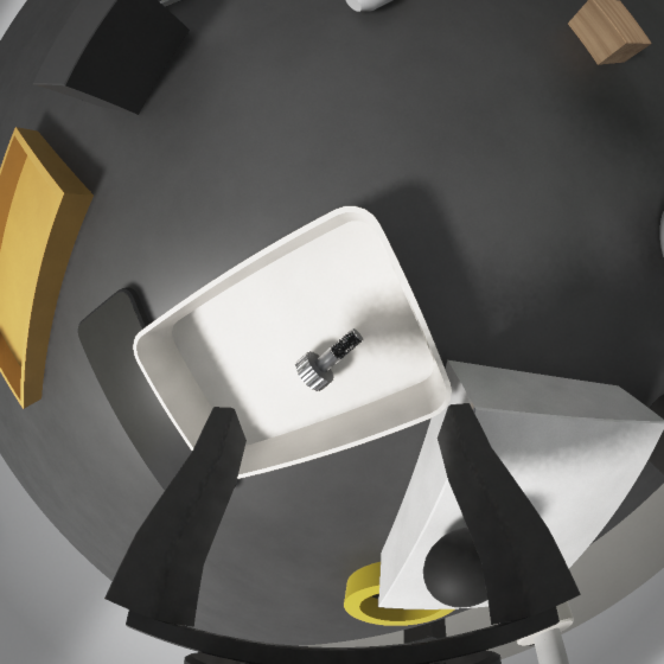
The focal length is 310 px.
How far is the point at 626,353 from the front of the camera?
0.132 meters

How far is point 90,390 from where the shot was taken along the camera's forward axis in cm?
20.1

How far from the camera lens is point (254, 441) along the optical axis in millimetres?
179

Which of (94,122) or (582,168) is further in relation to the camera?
(94,122)

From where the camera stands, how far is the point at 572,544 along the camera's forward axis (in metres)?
0.115

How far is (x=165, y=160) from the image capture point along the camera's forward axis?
145mm

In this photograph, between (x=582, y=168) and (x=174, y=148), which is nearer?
(x=582, y=168)

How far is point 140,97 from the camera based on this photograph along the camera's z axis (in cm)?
12.8

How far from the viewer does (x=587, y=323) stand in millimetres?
134

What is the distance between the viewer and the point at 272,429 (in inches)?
6.88

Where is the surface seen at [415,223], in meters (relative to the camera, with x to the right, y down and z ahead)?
(0.040, -0.052, 0.137)

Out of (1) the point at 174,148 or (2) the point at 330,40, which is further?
(1) the point at 174,148

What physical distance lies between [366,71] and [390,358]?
15.2 centimetres

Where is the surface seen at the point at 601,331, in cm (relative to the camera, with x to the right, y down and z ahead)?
(15.9, 0.0, 13.3)

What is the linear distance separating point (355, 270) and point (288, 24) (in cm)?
15.6

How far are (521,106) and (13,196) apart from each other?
42.0 cm

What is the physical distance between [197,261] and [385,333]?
109 mm
